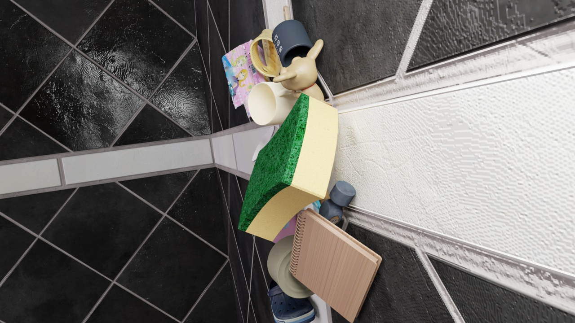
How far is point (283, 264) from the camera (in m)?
0.91
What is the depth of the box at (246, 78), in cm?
111.7
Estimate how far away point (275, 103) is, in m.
0.89
